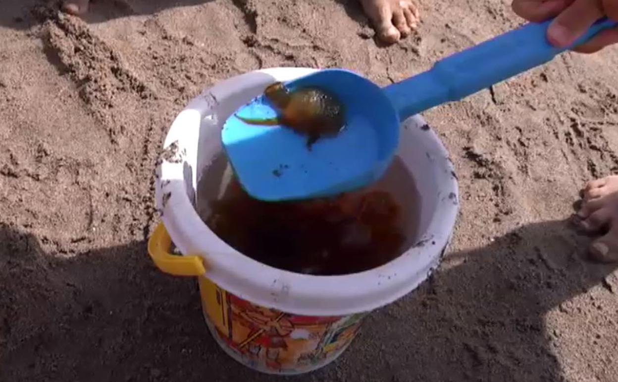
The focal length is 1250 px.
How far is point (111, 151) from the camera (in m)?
1.067
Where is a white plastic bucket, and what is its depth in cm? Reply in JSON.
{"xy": [272, 293], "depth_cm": 79.7}
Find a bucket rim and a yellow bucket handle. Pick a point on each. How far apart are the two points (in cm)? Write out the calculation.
Bucket rim: pixel (274, 278), depth: about 79.6 cm
Yellow bucket handle: pixel (171, 259), depth: about 80.2 cm
Offset in the image plane: about 6.7 cm
Depth offset = 80.2 - 79.6 = 0.6 cm
Straight-line distance = sqrt(offset in the image plane^2 + depth offset^2) = sqrt(6.7^2 + 0.6^2) = 6.7 cm
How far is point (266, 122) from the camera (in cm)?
86.2
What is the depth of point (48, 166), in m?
1.045
